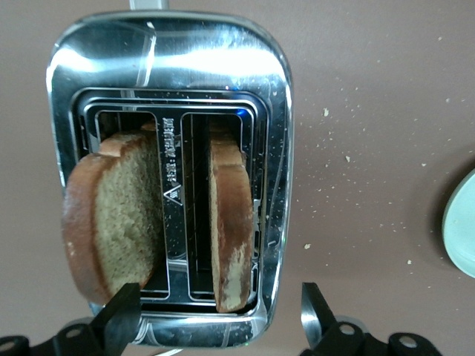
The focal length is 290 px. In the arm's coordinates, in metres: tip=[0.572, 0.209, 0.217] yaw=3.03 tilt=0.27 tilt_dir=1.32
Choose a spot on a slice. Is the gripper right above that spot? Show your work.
Slice: pixel (230, 188)
Where the gripper would land: (221, 289)
Error right in the image ≈ 0.006 m
Error up in the image ≈ 0.060 m
Image right, in the arm's axes = (cos(yaw), sin(yaw)) = (cos(3.03), sin(3.03)) = (-0.994, 0.111)
Image up, in the arm's axes = (-sin(yaw), cos(yaw)) = (-0.111, -0.994)
Move = error right * image right + error up * image up = 0.006 * (-0.994, 0.111) + 0.060 * (-0.111, -0.994) = (-0.013, -0.059) m
New position = tip + move = (0.572, 0.209) + (-0.013, -0.059) = (0.559, 0.150) m
Distance to move = sqrt((-0.013)^2 + (-0.059)^2) = 0.060 m
Lined up (within 0.02 m)? 0.060 >= 0.02, so no
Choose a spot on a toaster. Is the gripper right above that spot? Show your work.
Toaster: pixel (126, 70)
Where the gripper would land: (221, 289)
Error right in the image ≈ -0.053 m
Error up in the image ≈ 0.120 m
Image right, in the arm's axes = (cos(yaw), sin(yaw)) = (cos(3.03), sin(3.03)) = (-0.994, 0.111)
Image up, in the arm's axes = (-sin(yaw), cos(yaw)) = (-0.111, -0.994)
Move = error right * image right + error up * image up = -0.053 * (-0.994, 0.111) + 0.120 * (-0.111, -0.994) = (0.039, -0.125) m
New position = tip + move = (0.572, 0.209) + (0.039, -0.125) = (0.611, 0.084) m
Distance to move = sqrt(0.039^2 + (-0.125)^2) = 0.131 m
Lined up (within 0.02 m)? 0.131 >= 0.02, so no
